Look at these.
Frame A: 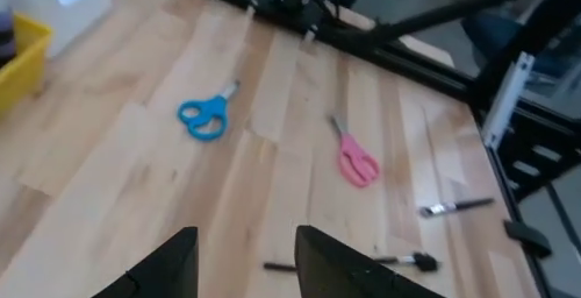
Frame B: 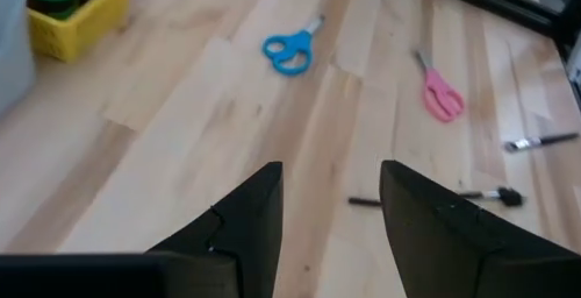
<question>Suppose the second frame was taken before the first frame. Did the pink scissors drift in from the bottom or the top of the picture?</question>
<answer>the top</answer>
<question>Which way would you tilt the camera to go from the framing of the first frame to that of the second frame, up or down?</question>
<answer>down</answer>
